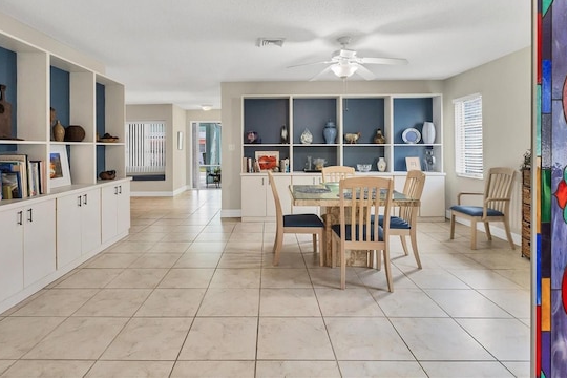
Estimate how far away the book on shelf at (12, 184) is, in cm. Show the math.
Edge pixels: (11, 171), (11, 199)
Physical size ≈ 23.8 cm
Apparent size = 199 - 171 = 28 px
Focal length ≈ 360 px
Distance = focal length · physical size / apparent size = 360 · 23.8 / 28 = 306.0 cm
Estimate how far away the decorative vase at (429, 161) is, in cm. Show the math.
Edge pixels: (429, 149), (429, 171)
Physical size ≈ 42.0 cm
Apparent size = 171 - 149 = 22 px
Distance = focal length · physical size / apparent size = 360 · 42.0 / 22 = 687.3 cm
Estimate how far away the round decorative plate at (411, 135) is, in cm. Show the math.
Edge pixels: (401, 135), (421, 135)
Physical size ≈ 37.2 cm
Apparent size = 421 - 401 = 20 px
Distance = focal length · physical size / apparent size = 360 · 37.2 / 20 = 669.6 cm
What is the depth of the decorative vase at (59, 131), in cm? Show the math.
Edge pixels: (58, 120), (58, 141)
Physical size ≈ 24.3 cm
Apparent size = 141 - 120 = 21 px
Distance = focal length · physical size / apparent size = 360 · 24.3 / 21 = 416.6 cm
